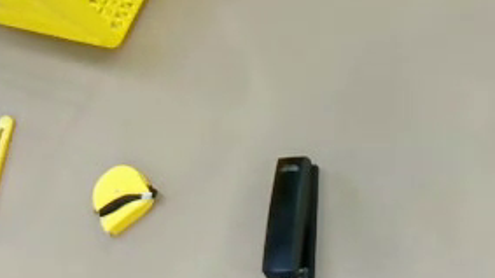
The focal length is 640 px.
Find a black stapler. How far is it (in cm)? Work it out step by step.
Pixel: (291, 224)
Edge pixels: (267, 225), (315, 227)
Span in the image = sqrt((315 - 267)**2 + (227 - 225)**2) = 48 px
Physical span ~ 4.0 cm
Depth = focal length * physical span / span in the image = 640 * 4.0 / 48 = 53.3 cm
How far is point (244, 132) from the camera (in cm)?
62.4
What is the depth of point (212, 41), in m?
0.680
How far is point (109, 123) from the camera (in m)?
0.683
